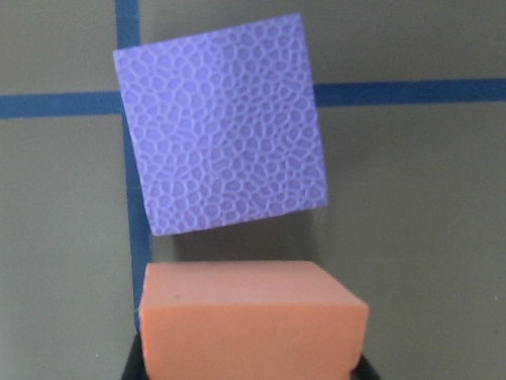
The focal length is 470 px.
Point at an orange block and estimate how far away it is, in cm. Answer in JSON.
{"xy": [254, 343], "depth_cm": 12.3}
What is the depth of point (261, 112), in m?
0.143
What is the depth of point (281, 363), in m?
0.125
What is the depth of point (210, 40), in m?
0.139
